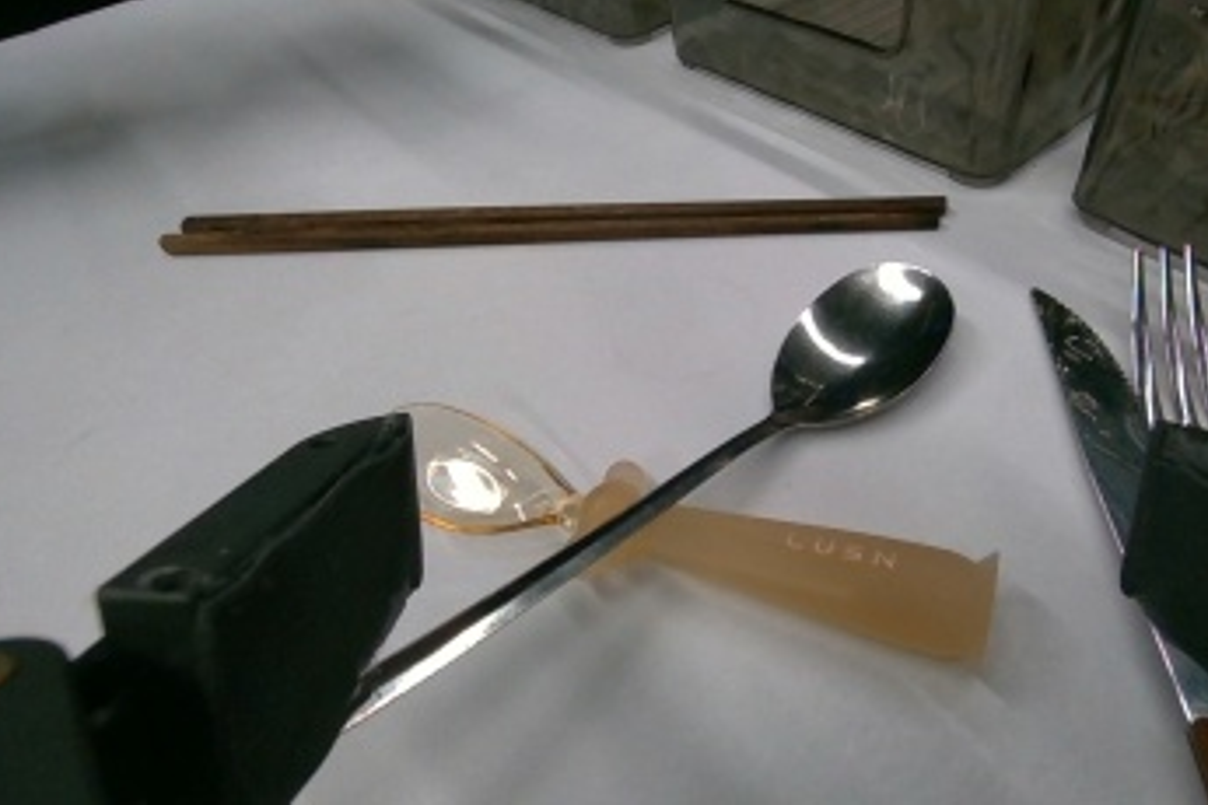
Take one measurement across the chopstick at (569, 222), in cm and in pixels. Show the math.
Physical size ≈ 25.1 cm
Edges: (162, 236), (942, 211)
Apparent size = √((942 - 162)² + (236 - 211)²) = 780 px
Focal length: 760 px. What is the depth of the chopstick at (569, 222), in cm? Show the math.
Distance = focal length · physical size / apparent size = 760 · 25.1 / 780 = 24.5 cm
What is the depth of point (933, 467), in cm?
16.0
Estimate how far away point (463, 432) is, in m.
0.182
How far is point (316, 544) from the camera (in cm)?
6.7
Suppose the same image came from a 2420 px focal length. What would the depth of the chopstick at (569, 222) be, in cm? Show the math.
Distance = focal length · physical size / apparent size = 2420 · 25.1 / 780 = 77.9 cm
